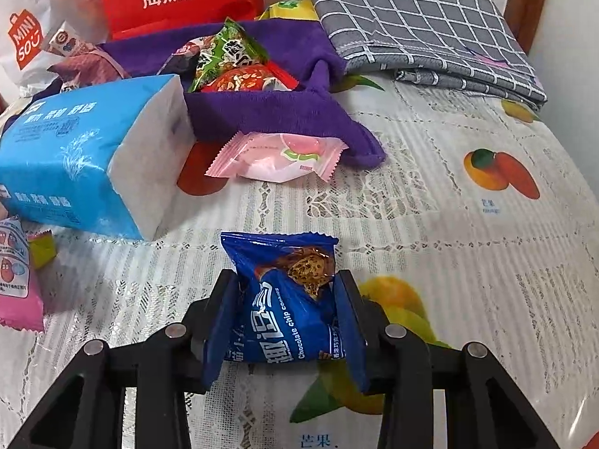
> the pale pink sweet packet at (258,156), width
[millimeters] Return JSON.
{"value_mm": 25}
> What's the 3D distance the blue chocolate chip cookie packet at (286,310) to the pale pink sweet packet at (258,156)? [millimeters] Return JSON.
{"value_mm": 82}
> In terms of depth, which comes first from the camera: the pale pink sweet packet at (258,156) or the grey checked cloth? Return JSON.
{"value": "pale pink sweet packet"}
